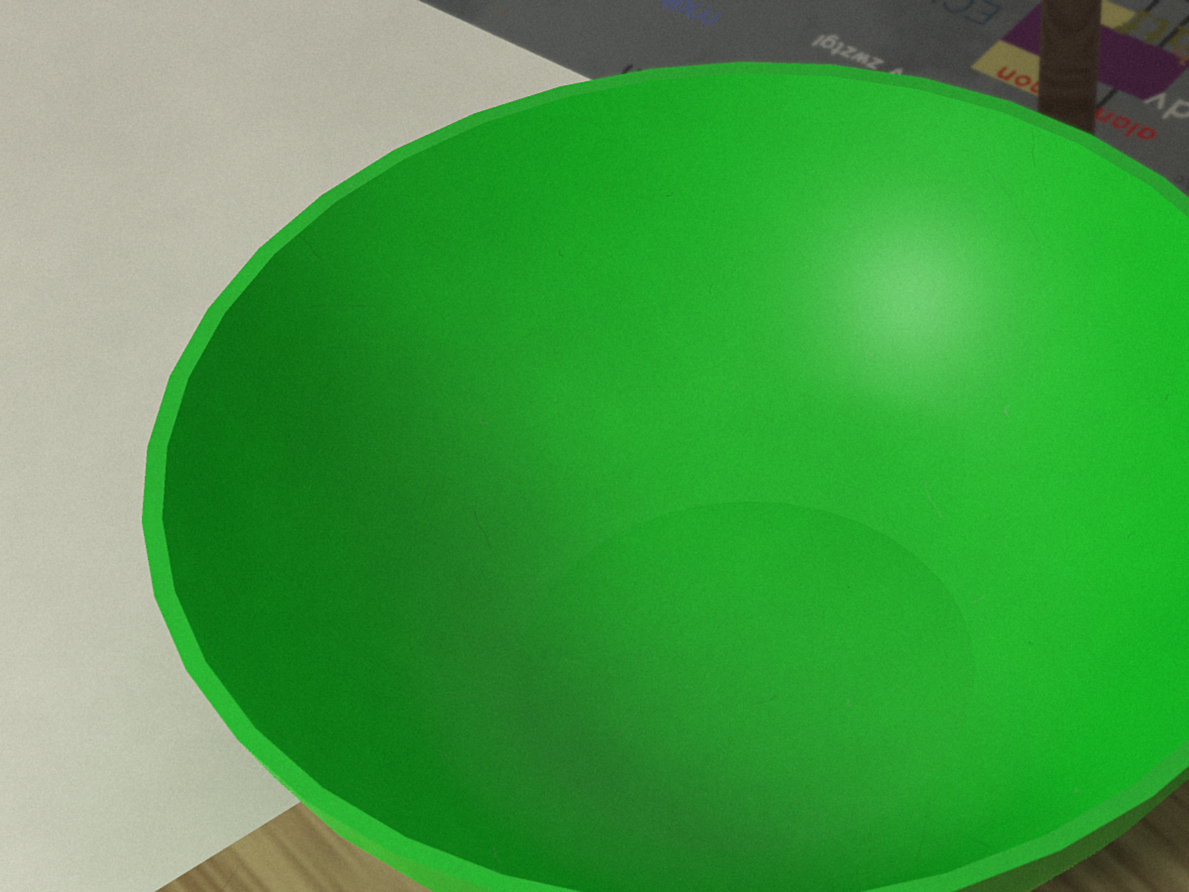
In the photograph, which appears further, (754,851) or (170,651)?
(170,651)

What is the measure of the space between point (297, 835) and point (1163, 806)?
0.433ft

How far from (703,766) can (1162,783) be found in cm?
9.3

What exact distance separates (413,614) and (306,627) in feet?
0.078

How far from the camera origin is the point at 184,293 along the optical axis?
0.592 metres

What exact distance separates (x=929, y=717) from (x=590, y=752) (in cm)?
5.3

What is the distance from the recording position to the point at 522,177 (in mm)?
538

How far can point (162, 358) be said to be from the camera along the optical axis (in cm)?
58.1

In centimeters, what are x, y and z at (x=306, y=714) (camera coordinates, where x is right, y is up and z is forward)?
(-4.3, -4.0, 48.4)

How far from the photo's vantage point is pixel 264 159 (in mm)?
617

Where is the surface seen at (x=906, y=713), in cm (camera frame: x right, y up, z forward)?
(4.8, -4.1, 50.6)

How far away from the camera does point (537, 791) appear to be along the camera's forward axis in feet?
1.639

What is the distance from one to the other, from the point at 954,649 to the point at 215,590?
117mm

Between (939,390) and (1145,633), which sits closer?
(1145,633)

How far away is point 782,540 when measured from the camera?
1.750 ft

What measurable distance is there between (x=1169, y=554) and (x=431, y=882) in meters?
0.134

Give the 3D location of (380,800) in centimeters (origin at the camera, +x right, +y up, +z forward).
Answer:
(-3.1, -5.2, 47.8)

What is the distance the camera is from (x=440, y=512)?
0.531 meters

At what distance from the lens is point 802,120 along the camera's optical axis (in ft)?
1.767

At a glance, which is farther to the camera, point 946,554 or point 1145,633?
point 946,554

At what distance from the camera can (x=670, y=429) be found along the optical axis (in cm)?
54.7
